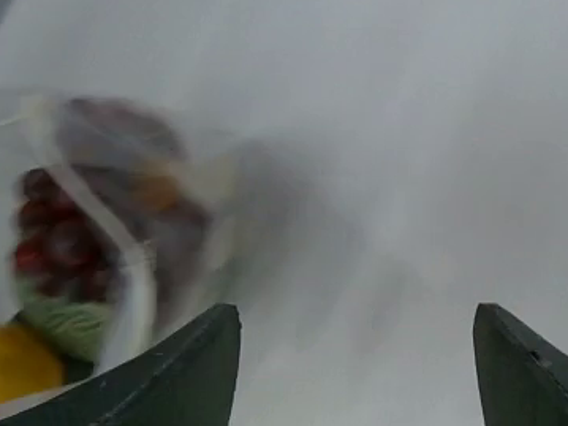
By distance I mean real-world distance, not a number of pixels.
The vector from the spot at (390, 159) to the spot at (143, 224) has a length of 6 inches.
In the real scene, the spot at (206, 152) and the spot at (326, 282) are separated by 6 inches, point to point.
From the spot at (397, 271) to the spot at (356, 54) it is 6 inches.
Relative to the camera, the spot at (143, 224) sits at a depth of 12 inches.
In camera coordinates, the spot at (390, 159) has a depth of 15 inches.
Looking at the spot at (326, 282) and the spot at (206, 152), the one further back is the spot at (206, 152).
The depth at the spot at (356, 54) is 16 inches.
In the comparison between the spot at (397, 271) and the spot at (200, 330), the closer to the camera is the spot at (200, 330).
